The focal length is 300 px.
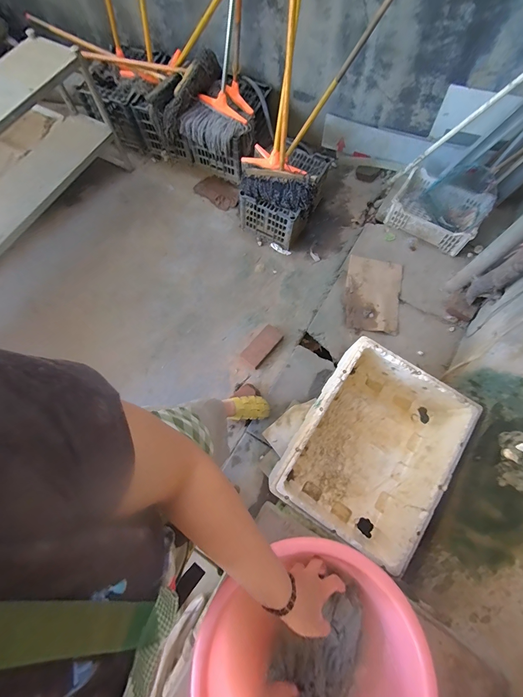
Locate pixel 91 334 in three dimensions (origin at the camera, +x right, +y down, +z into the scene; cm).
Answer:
(-89.6, -7.2, 159.8)

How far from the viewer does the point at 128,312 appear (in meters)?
1.692

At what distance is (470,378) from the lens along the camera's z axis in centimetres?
122.6

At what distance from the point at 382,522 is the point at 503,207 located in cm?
197.6

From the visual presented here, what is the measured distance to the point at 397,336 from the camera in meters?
1.571

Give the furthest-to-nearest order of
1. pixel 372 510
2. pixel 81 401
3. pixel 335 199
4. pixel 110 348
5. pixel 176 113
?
1. pixel 335 199
2. pixel 176 113
3. pixel 110 348
4. pixel 372 510
5. pixel 81 401

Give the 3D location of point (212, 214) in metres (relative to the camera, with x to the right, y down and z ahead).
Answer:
(-0.310, -0.854, 1.934)

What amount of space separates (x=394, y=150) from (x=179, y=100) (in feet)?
4.244

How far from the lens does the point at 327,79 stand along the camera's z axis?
174.6cm

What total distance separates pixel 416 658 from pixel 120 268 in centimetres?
198.9

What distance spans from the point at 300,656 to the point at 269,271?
1618mm

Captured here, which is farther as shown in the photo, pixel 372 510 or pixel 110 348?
pixel 110 348

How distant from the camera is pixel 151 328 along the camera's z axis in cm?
162.3

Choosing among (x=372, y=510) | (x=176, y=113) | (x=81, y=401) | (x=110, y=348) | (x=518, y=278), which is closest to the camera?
(x=81, y=401)

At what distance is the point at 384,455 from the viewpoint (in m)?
1.176

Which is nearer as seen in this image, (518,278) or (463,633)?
(463,633)

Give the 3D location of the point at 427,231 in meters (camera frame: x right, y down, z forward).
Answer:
(0.940, -0.666, 1.720)

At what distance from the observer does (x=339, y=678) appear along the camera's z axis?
508mm

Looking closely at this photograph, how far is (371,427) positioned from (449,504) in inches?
13.71

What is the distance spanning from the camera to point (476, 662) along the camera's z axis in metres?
0.535

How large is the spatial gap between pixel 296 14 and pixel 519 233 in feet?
4.178

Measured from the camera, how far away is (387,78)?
165.4 centimetres
